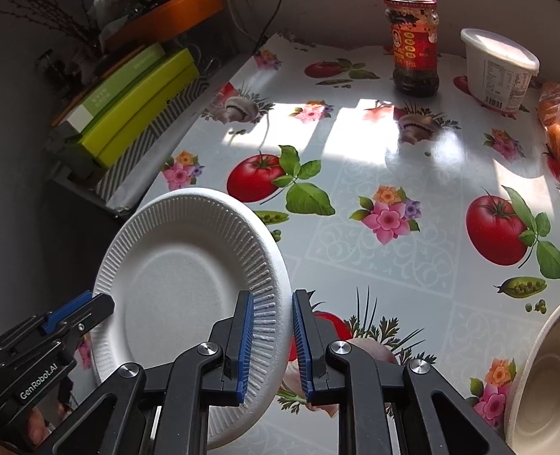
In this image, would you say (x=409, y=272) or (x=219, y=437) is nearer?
(x=219, y=437)

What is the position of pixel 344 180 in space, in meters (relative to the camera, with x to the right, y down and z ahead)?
(0.060, -0.044, 0.235)

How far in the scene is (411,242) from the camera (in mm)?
185

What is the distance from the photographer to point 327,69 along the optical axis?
1.200 ft

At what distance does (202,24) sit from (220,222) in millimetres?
528

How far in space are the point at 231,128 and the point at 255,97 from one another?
73 millimetres

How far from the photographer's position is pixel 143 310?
155 millimetres

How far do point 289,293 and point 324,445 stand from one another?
0.378ft

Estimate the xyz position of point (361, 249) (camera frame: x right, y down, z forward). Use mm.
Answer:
(64, 17, 196)

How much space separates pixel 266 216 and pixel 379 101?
209 mm

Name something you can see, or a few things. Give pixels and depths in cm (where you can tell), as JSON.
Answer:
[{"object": "red-labelled jar", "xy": [415, 47], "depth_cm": 21.6}, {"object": "tablecloth", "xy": [375, 274], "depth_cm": 18.2}, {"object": "beige bowl", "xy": [556, 387]}, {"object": "white ribbed paper plate", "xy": [182, 282], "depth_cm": 15.3}, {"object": "white tub", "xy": [497, 68]}]

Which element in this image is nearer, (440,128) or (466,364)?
(466,364)

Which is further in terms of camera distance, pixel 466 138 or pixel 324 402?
pixel 466 138

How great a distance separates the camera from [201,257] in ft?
0.509

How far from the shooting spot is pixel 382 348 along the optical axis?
0.500ft

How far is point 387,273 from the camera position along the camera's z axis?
7.06 inches

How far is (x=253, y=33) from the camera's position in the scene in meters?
0.477

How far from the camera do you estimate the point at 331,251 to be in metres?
0.203
